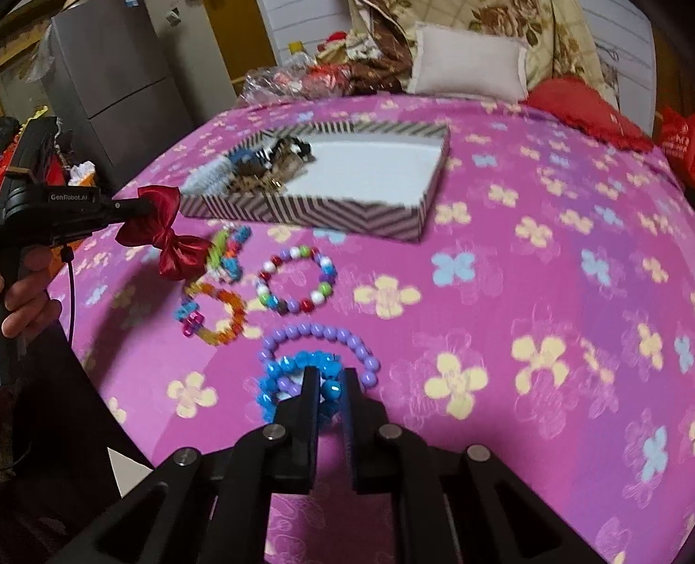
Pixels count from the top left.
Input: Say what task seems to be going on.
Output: sorting accessories into a box
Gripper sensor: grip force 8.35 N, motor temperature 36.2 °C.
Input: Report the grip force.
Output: 8.35 N
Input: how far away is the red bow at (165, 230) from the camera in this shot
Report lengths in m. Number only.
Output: 0.229
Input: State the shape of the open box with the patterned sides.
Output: rectangular
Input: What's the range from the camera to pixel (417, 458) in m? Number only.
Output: 0.059
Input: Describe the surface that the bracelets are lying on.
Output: a pink-purple floral bedspread
